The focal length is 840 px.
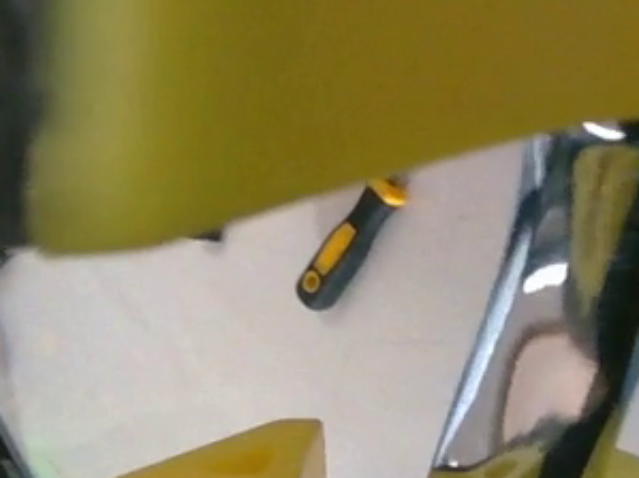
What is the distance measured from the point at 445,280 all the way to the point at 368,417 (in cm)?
6.5

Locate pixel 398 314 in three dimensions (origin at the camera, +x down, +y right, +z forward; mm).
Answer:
(29, 31, 326)

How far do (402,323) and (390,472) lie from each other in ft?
0.187

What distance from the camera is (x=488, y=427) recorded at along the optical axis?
0.205 ft

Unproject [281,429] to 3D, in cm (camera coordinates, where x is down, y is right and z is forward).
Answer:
(2.0, -0.4, 9.0)

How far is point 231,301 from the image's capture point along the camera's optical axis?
39.2 cm

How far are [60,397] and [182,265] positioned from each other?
0.128 m

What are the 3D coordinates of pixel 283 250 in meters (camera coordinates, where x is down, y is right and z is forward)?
(0.005, -0.015, 0.371)

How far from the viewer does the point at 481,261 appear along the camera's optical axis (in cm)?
30.0

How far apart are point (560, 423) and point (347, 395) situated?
0.944ft

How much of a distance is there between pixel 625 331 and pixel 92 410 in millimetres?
441

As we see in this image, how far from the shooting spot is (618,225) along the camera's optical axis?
5.4 centimetres

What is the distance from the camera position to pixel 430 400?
1.031 feet

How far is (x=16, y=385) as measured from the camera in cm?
52.3

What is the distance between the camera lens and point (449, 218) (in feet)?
1.015

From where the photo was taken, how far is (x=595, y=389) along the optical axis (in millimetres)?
58

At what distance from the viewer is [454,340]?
308 mm
